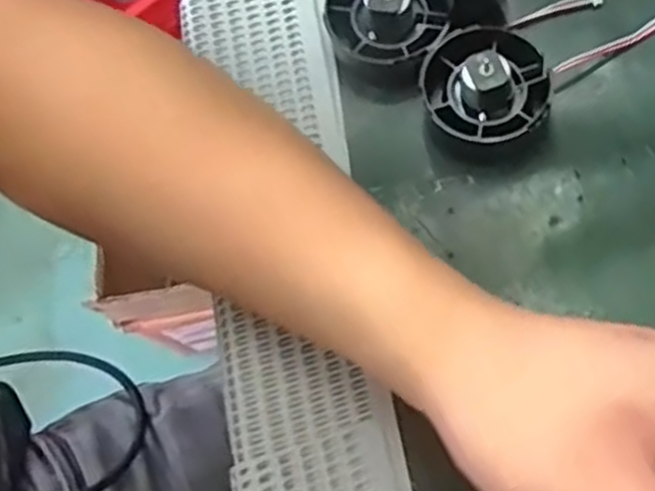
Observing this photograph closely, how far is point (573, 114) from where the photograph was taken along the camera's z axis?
12.27 inches

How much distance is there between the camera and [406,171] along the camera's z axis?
317mm

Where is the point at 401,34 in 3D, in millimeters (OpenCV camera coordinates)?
(31, -89, 324)

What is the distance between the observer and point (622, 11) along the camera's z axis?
32.3 cm

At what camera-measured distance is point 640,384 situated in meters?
0.199

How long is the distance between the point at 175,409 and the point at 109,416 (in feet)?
0.168

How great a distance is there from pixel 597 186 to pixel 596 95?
1.70 inches

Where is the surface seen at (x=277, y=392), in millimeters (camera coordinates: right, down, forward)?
(-15, 53, 307)

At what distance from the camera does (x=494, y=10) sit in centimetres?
32.5

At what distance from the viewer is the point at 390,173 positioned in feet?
1.043

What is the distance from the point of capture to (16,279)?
1219mm

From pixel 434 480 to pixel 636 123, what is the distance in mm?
162

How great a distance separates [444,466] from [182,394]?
0.832 feet

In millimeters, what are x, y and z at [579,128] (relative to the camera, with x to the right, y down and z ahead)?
(104, -48, 309)

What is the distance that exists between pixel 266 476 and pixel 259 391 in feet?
0.096

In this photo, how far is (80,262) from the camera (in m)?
1.213

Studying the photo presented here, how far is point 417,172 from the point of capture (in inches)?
12.47
